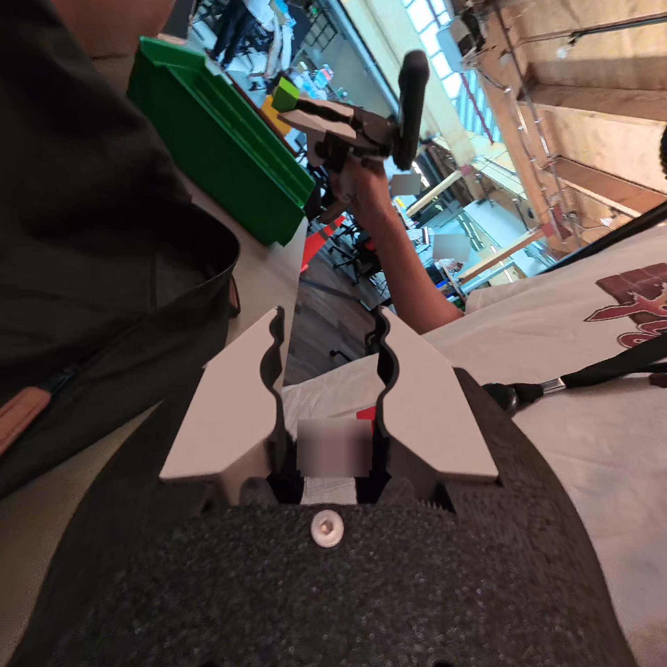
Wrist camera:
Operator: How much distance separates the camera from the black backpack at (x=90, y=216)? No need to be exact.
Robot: That's 0.22 m.
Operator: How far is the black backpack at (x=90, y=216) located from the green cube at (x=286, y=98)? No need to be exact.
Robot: Approximately 0.27 m.
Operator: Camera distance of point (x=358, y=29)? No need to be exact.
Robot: Close to 4.46 m.
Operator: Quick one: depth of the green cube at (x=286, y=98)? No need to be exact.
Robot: The green cube at (x=286, y=98) sits about 0.34 m away.
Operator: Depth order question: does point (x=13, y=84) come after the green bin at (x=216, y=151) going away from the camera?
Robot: No
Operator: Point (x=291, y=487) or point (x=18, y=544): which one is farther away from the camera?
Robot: point (x=291, y=487)
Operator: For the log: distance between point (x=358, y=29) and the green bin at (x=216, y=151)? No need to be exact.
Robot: It's about 6.14 m.
